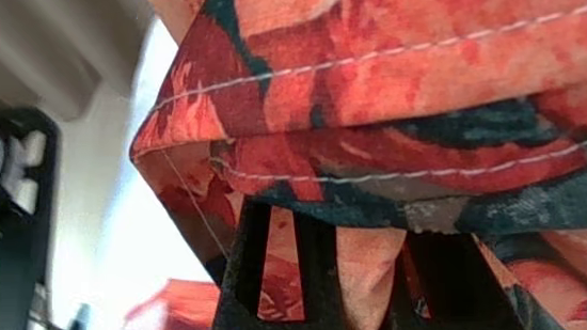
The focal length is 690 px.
Prompt: Measure the spot at (46, 47) to the spot at (195, 284), straight line. (Unit: cm) Just the number.
Response: 113.4

Prompt: Measure the spot at (99, 308) to the spot at (135, 197), straight line. (Unit: cm) Just the number.
Response: 9.0

Prompt: Measure the spot at (4, 161) to the spot at (79, 87), straight line. (Unit: cm) Just the number.
Response: 105.9

Prompt: closest to cam between the spot at (46, 47) and the spot at (195, 284)?
Response: spot at (195, 284)

Prompt: Tell me the distance between the camera and the spot at (4, 161). (Unit: cm) Just the number.
Response: 55.3

Prompt: What's the camera depth reading for the spot at (135, 197) in cm? Just the number.
Response: 54.6

Prompt: What distance separates the spot at (132, 272) from the camera in cm? Just the number.
Response: 50.4

Prompt: Am I right that the spot at (99, 308) is closer to the camera than the spot at (79, 87), or not?
Response: yes

